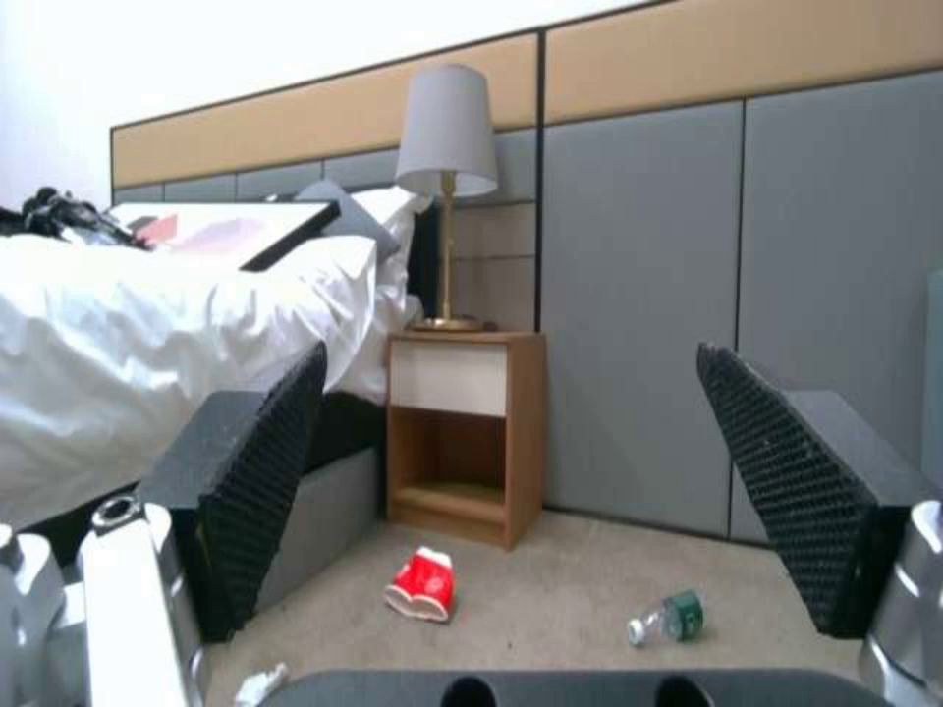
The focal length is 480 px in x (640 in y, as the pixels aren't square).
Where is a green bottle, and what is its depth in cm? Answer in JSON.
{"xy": [668, 619], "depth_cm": 85.1}
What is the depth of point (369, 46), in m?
1.75
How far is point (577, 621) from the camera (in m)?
0.91
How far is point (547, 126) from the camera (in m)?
1.38
